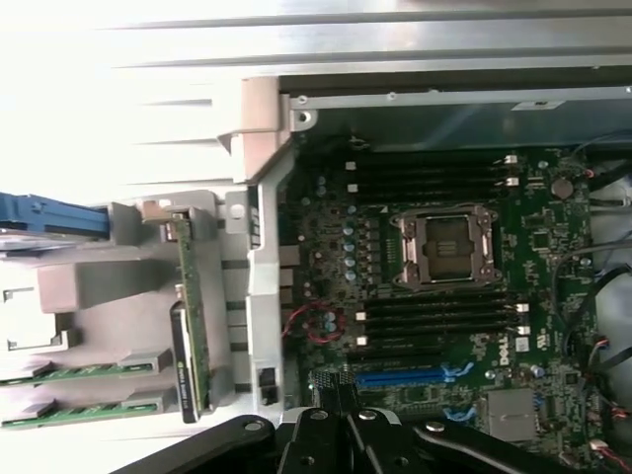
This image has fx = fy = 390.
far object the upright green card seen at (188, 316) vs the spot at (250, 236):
upright green card seen at (188, 316)
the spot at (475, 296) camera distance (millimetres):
360
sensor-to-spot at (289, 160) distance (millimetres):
227
